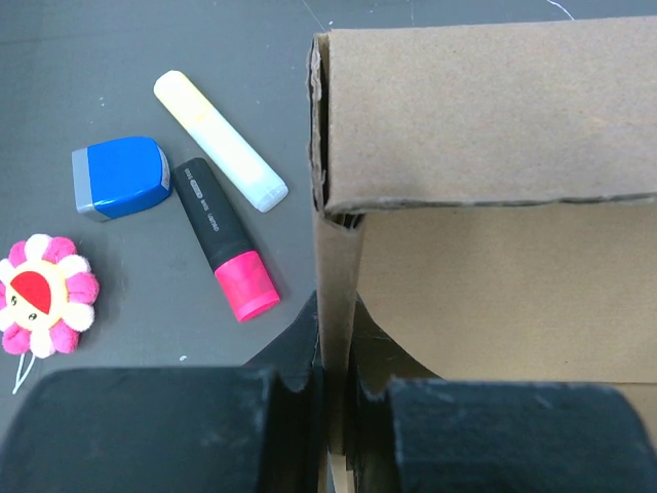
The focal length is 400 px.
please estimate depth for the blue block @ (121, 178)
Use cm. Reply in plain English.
Somewhere near 23.7 centimetres.
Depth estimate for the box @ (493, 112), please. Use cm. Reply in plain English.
Maybe 7.0 centimetres.
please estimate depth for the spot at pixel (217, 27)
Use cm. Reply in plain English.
Depth: 28.8 centimetres.
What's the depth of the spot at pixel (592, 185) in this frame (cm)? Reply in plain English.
Estimated at 6.1 centimetres.
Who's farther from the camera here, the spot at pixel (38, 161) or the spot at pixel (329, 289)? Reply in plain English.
The spot at pixel (38, 161), it's more distant.
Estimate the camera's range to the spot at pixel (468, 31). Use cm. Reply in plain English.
Looks like 8.1 centimetres.
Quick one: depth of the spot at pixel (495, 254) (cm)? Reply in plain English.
I'd estimate 14.9 centimetres.
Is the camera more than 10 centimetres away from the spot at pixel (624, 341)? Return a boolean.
True
